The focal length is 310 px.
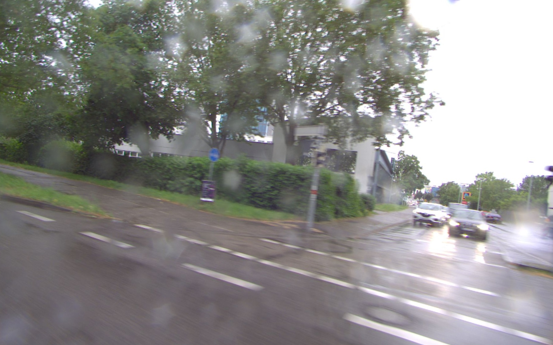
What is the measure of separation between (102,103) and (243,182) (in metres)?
11.1

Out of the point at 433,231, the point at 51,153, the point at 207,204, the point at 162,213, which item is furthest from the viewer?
the point at 51,153

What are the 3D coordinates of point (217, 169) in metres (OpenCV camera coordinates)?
(-3.28, -0.13, 17.16)

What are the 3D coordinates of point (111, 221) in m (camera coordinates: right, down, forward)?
(-4.84, 1.39, 8.93)

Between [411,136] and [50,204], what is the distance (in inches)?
822

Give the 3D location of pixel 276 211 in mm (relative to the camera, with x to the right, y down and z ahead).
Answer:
(-20, 1822, 15017)

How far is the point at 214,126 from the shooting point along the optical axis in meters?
29.7

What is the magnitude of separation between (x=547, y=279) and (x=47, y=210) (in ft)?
44.9

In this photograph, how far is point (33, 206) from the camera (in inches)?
368

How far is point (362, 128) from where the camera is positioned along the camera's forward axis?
21705 mm

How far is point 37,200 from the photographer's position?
969 centimetres

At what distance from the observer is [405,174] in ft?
234

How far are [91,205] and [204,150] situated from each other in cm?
2954

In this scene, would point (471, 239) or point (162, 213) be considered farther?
point (471, 239)

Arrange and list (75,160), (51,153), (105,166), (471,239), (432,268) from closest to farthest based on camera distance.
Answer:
1. (432,268)
2. (471,239)
3. (105,166)
4. (75,160)
5. (51,153)

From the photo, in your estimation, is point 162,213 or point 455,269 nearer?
point 455,269

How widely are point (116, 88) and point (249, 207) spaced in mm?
11648

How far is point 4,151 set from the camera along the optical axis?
38564 mm

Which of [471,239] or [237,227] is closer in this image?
[237,227]

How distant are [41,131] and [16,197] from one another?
30.8 meters

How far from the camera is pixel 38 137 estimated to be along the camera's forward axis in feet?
107

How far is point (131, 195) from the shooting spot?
48.4ft

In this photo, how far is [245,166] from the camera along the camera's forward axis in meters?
16.3
